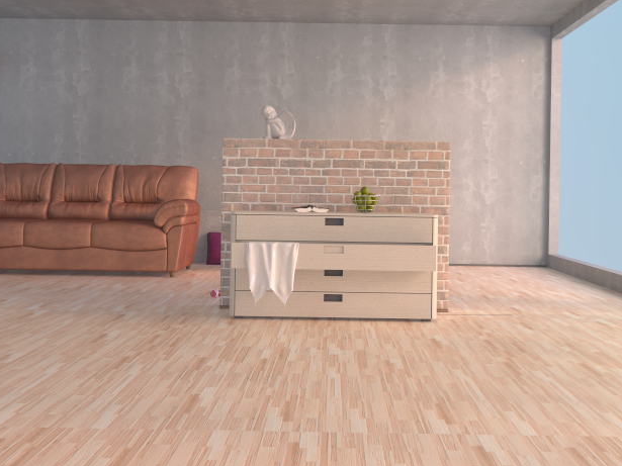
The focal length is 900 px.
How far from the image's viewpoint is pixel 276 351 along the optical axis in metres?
4.13

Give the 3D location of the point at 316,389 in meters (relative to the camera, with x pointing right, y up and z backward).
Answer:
(0.02, -0.58, -3.34)

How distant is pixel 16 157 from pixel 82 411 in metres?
6.83

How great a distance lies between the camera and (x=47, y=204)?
26.8 feet

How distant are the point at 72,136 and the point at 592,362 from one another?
21.8 ft

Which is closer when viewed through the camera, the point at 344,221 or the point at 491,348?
the point at 491,348

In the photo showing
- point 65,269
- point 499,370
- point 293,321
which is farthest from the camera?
point 65,269

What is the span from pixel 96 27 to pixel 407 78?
323cm

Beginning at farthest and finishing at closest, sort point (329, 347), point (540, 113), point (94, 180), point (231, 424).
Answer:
1. point (540, 113)
2. point (94, 180)
3. point (329, 347)
4. point (231, 424)

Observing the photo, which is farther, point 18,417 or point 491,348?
point 491,348

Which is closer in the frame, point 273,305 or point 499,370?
point 499,370

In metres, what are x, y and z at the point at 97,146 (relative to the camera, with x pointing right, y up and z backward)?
(-2.19, 0.90, -9.24)

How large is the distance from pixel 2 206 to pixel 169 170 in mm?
1520

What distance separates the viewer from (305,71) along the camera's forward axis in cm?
915

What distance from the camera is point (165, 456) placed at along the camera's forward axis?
2492mm

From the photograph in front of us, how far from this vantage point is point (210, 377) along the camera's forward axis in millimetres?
3536

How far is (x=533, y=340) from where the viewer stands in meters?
4.53

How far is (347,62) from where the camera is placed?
9.13m

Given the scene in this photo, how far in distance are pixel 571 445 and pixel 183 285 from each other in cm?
462

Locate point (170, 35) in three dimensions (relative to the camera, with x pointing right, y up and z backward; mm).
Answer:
(-1444, 2027, -9168)

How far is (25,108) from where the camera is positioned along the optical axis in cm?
924

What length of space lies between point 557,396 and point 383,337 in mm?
1409

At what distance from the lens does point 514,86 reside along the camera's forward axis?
910 cm
